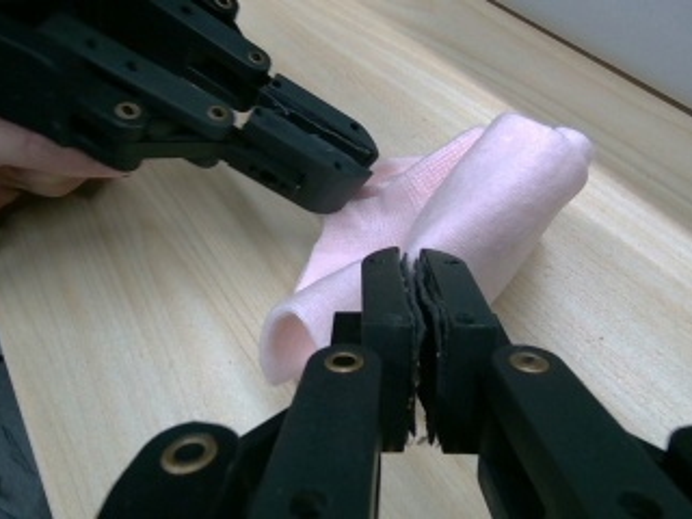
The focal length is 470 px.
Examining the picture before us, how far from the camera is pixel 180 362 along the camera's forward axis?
0.164 metres

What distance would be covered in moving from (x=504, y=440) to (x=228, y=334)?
119mm

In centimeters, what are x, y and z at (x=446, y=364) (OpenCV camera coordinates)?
(1.5, 1.6, 6.9)

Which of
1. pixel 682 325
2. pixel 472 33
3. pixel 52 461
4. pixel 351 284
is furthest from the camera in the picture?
pixel 472 33

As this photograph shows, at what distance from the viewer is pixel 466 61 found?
208mm

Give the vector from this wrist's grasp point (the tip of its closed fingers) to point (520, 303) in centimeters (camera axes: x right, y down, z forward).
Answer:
(4.2, 0.8, 3.8)

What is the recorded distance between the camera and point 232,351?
0.532ft

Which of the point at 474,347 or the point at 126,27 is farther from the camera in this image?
the point at 126,27

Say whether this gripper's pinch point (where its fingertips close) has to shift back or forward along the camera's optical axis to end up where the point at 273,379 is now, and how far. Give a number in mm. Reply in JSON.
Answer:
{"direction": "forward", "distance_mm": 23}

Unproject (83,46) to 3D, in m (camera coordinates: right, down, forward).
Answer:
(-0.064, -0.052, 0.118)

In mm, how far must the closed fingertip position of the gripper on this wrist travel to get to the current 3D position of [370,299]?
36

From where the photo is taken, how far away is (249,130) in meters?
0.134

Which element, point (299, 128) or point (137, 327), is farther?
point (137, 327)

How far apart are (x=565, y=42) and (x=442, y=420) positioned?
0.195 m

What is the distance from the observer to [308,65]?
0.751 ft

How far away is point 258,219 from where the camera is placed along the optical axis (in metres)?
0.188

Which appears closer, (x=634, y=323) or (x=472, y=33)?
(x=634, y=323)

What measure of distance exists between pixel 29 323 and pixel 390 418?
0.170m

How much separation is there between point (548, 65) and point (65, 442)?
0.232 m

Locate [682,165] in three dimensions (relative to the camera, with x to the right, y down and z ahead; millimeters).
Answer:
(120, -34, 161)

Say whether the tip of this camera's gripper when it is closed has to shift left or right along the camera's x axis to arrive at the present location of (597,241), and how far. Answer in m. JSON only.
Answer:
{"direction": "right", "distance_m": 0.071}

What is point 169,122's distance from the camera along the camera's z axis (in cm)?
12.7

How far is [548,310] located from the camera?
0.480ft

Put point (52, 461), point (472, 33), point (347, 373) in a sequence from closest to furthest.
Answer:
point (347, 373) < point (52, 461) < point (472, 33)

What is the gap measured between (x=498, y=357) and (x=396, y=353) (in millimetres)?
15

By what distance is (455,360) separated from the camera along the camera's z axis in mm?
68

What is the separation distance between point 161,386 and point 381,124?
0.435 feet
